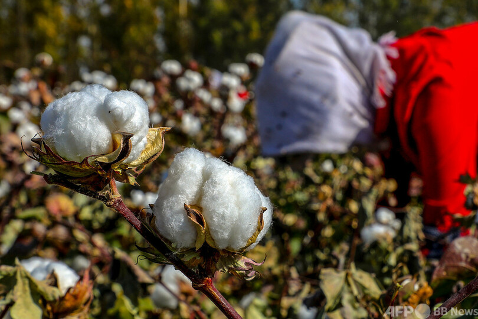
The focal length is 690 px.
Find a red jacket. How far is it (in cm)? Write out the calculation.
Pixel: (438, 114)
Edge pixels: (434, 28), (441, 230)
Apparent size = sqrt((441 - 434)^2 + (230 - 28)^2) = 202 px
Real size ≈ 36.6 cm
Distance = focal length * real size / apparent size = 690 * 36.6 / 202 = 125.0 cm
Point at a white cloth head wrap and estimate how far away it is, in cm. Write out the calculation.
Pixel: (320, 87)
Edge pixels: (281, 154), (352, 29)
Apparent size = sqrt((352 - 281)^2 + (154 - 29)^2) = 144 px
Real size ≈ 28.7 cm
Distance = focal length * real size / apparent size = 690 * 28.7 / 144 = 137.5 cm
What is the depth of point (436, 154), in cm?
123.1
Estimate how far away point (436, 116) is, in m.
1.22
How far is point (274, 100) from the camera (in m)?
1.39
